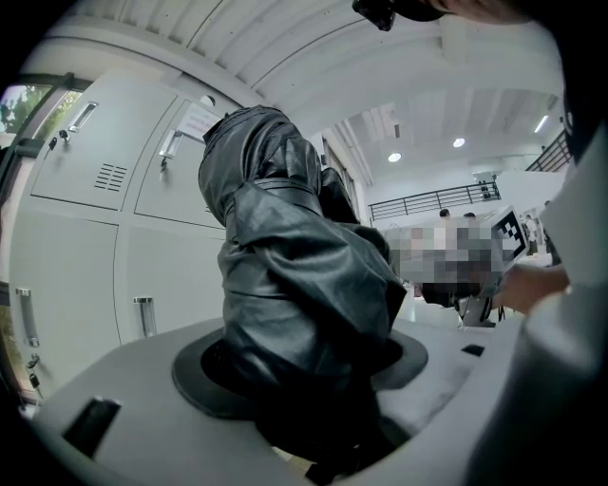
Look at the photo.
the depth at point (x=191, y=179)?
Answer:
Approximately 32.1cm
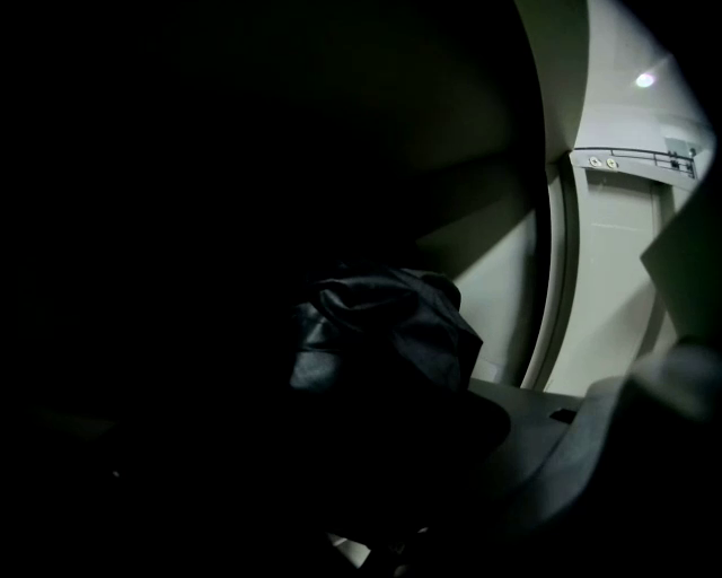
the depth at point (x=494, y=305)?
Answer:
Approximately 15.1cm
